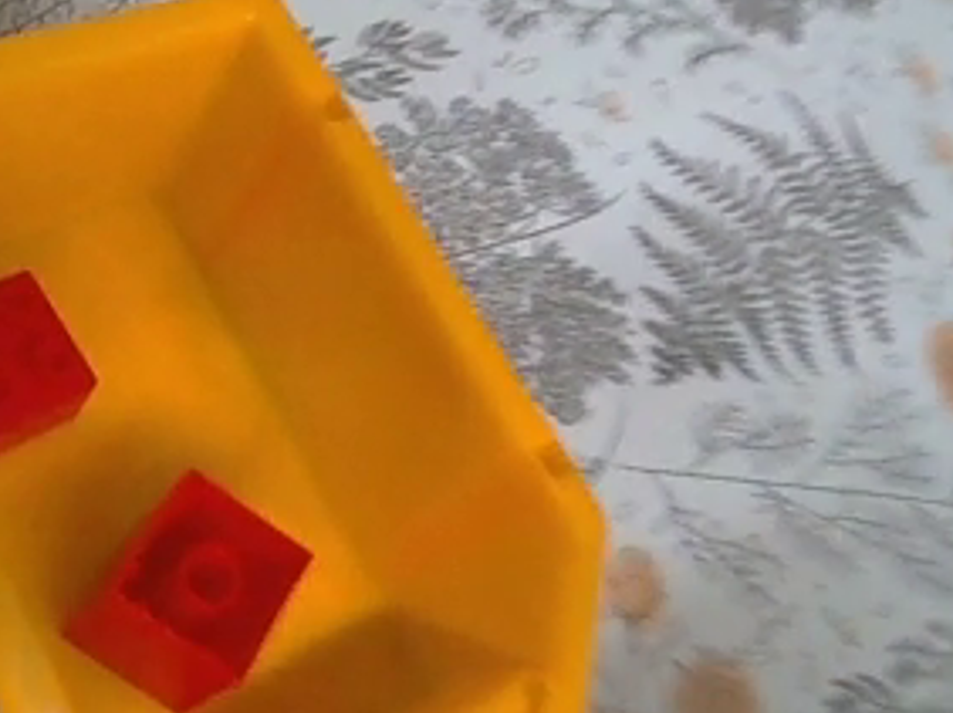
<question>Which one is less deep in the scene, the red lego at pixel (x=197, y=589) or the orange bin at pixel (x=167, y=160)?</question>
<answer>the red lego</answer>
<question>How broad is the red lego at pixel (x=197, y=589)? Give it in inches.</question>
<answer>1.3 inches</answer>
